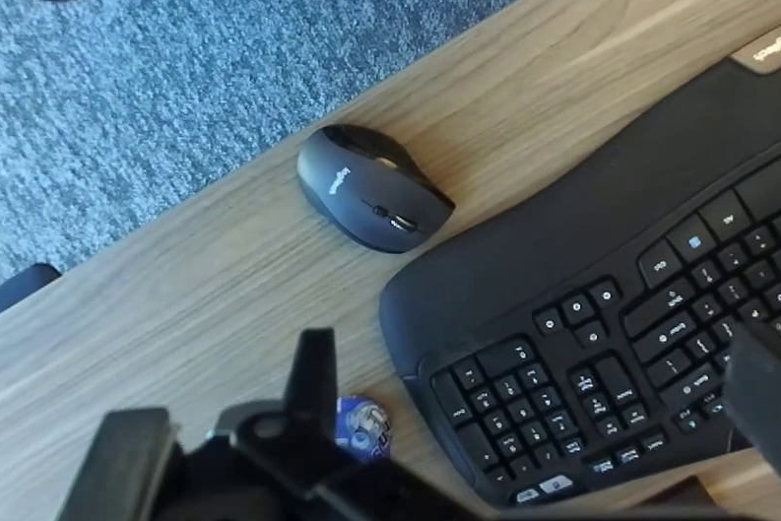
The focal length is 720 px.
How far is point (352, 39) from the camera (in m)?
1.173
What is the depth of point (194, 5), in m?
1.169
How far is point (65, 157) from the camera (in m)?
1.268
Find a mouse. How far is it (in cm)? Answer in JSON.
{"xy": [368, 190], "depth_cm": 45.6}
